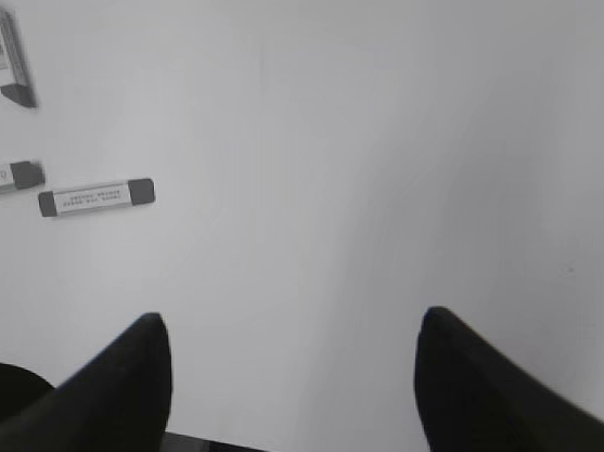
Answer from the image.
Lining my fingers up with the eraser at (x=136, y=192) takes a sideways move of 9.1cm to the left.
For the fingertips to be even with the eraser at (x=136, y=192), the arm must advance 20.3cm.
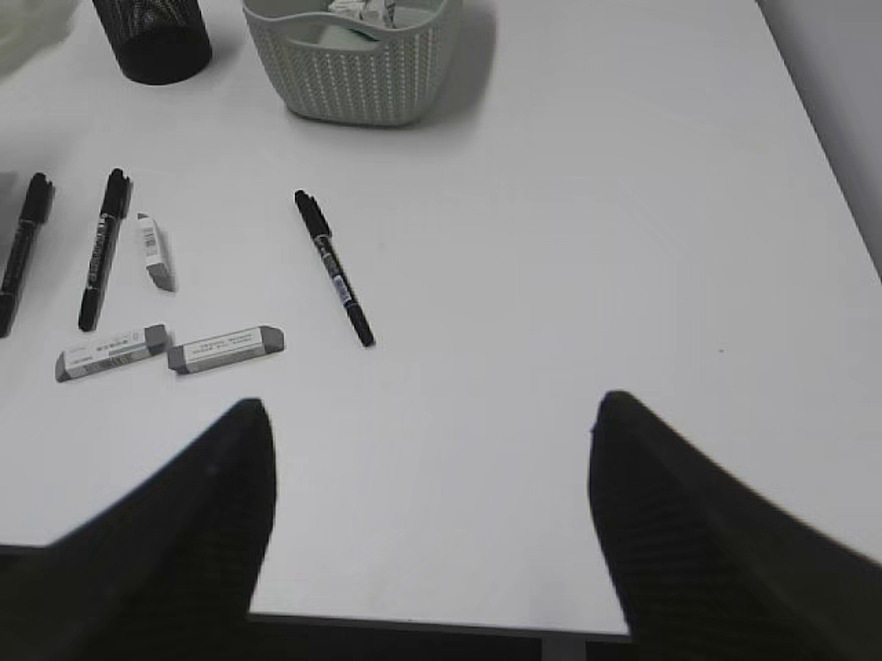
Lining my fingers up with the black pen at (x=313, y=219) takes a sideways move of 7.7cm to the left.
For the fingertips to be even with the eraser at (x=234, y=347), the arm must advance 25.1cm.
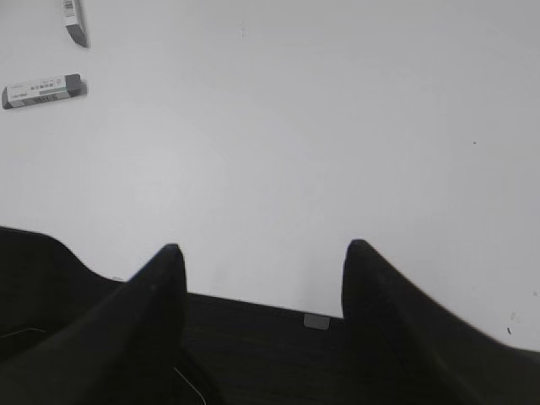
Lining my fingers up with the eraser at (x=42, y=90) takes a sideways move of 17.4cm to the left.
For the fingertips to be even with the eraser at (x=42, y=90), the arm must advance 23.8cm.
